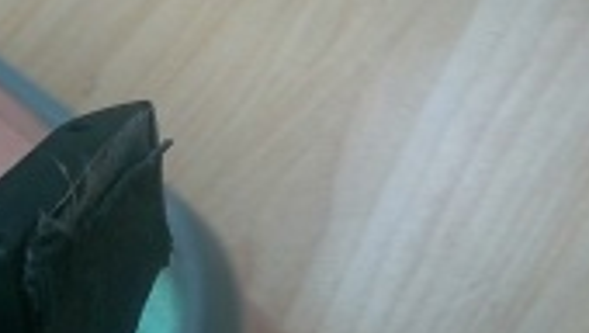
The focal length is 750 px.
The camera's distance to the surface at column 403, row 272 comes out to 21.0 cm.
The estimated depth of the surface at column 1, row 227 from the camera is 7.5 cm.
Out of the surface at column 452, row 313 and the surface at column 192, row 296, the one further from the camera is the surface at column 452, row 313.
